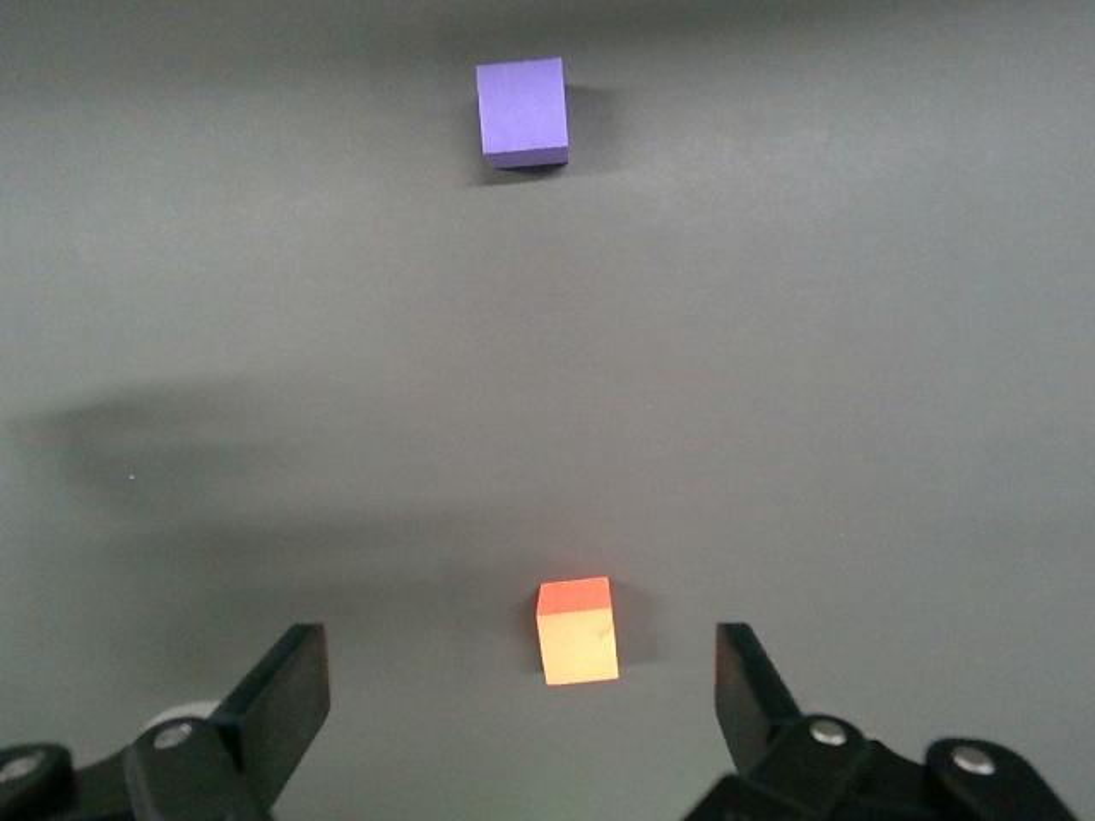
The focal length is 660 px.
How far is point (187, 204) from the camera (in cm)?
54.5
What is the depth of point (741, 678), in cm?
12.7
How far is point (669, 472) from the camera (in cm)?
57.1
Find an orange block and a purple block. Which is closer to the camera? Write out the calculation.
Orange block: at (575, 630), depth ≈ 54.0 cm
Purple block: at (522, 110), depth ≈ 47.1 cm
Compare the depths: 47.1 < 54.0
Closer to the camera: purple block
